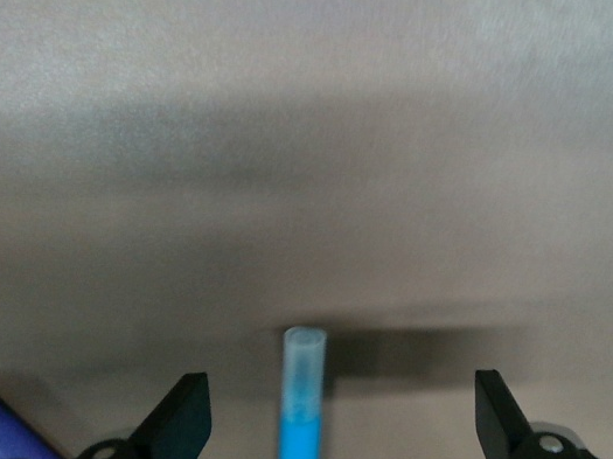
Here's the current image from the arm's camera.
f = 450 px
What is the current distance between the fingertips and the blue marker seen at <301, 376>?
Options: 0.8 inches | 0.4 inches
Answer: 0.8 inches
